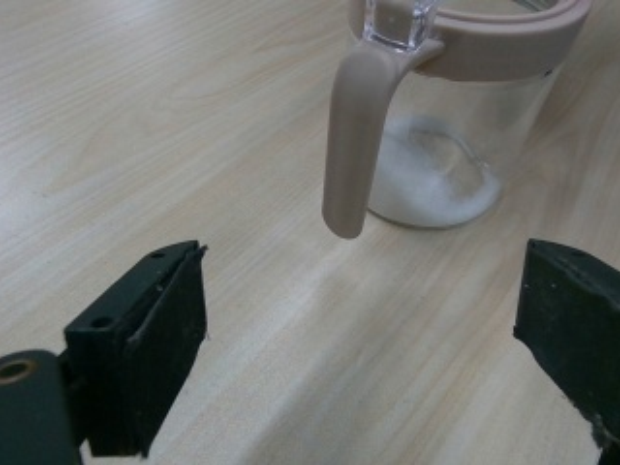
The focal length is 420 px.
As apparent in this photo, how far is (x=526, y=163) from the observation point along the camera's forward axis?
21.9cm

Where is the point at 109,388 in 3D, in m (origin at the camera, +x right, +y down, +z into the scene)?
(-0.031, 0.024, 0.066)

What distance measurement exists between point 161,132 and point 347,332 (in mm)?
153

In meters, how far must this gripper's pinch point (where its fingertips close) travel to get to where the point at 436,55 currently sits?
0.065

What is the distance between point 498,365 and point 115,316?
13.6 cm

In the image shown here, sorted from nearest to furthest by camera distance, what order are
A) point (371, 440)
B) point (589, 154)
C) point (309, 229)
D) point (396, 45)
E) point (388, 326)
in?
point (396, 45)
point (371, 440)
point (388, 326)
point (309, 229)
point (589, 154)

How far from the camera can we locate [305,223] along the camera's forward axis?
0.639 ft

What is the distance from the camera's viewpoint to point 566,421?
0.139 meters

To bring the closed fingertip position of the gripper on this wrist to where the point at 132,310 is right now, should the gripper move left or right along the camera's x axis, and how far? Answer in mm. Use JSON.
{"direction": "left", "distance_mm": 44}

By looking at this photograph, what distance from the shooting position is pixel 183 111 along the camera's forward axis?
24.6cm

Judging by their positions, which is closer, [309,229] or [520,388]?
[520,388]

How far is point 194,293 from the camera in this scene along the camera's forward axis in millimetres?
94

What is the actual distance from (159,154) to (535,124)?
212 mm

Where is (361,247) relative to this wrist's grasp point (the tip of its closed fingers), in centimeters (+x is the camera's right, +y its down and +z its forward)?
(0.8, -0.1, 7.3)

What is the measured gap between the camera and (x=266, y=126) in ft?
0.779

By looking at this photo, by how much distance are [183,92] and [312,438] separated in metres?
0.209

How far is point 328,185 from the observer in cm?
14.5

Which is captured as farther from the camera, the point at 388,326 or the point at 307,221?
the point at 307,221

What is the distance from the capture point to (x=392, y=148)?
0.163 meters

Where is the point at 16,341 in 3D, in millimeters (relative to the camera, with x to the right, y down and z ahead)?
(-109, 41, 160)

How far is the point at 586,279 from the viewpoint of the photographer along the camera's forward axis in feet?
0.237

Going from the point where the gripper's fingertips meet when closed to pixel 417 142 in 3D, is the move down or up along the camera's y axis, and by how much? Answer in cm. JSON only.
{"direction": "up", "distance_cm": 4.2}

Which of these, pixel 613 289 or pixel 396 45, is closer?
pixel 613 289

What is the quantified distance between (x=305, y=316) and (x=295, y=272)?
0.069 feet

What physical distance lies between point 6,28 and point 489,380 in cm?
37.7

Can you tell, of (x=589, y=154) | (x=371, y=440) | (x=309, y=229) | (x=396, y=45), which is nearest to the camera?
(x=396, y=45)

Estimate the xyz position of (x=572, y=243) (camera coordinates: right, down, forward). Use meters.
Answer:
(0.120, 0.005, 0.186)
